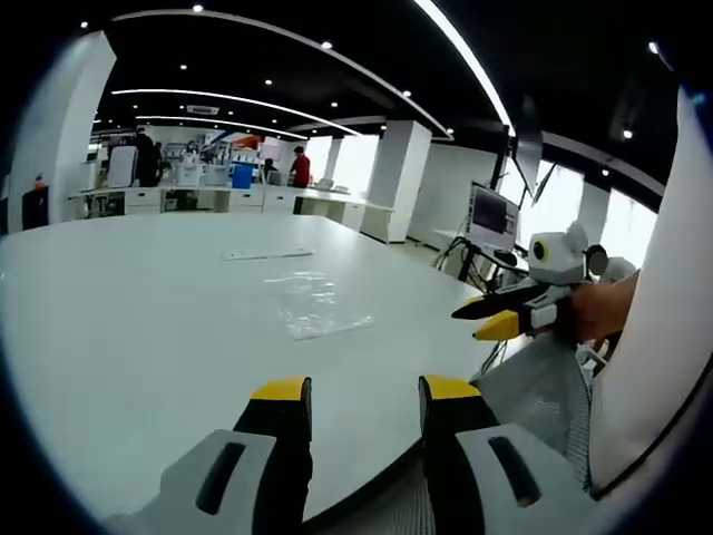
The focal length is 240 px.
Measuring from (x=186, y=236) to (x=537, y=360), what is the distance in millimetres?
917

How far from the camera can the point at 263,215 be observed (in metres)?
1.10

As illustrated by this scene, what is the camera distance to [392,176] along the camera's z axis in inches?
166.11

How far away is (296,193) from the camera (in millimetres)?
2920

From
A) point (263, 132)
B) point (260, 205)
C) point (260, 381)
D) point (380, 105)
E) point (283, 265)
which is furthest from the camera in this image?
point (263, 132)

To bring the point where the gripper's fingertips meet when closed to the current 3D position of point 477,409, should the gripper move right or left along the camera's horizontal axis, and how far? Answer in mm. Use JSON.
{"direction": "right", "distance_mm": 46}

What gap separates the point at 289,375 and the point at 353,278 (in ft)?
1.28

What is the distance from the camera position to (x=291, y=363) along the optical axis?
296mm

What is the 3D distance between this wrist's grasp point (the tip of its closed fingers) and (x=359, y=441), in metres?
0.16

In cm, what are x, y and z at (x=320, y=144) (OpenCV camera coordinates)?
(-117.2, -343.6, 584.5)

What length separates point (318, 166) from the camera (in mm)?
5963

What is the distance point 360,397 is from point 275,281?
0.34 meters

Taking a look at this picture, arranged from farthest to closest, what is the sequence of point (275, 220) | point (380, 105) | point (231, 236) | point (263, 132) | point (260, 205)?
point (263, 132), point (380, 105), point (260, 205), point (275, 220), point (231, 236)

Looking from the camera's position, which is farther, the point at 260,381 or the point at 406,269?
the point at 406,269

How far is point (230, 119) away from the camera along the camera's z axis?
16.283 feet

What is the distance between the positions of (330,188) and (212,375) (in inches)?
198.08

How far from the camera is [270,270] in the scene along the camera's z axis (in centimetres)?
55.2

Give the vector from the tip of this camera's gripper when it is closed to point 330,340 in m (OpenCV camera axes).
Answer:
(-0.050, 0.067, 0.244)

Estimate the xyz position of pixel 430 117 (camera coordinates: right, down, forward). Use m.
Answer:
(1.243, -2.744, 3.540)

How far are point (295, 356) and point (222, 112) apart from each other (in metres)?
7.38

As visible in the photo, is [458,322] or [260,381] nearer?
[260,381]

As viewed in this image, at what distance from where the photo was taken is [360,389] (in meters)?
0.28

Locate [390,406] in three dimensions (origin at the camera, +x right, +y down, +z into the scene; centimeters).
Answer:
(3.6, 17.7, 26.4)

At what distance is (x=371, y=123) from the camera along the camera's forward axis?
4868mm

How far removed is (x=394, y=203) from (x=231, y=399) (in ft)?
14.22

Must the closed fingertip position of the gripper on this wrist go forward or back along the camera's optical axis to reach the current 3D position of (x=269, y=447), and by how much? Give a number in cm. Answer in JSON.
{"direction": "back", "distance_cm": 7.3}

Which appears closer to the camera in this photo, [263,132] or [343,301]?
[343,301]
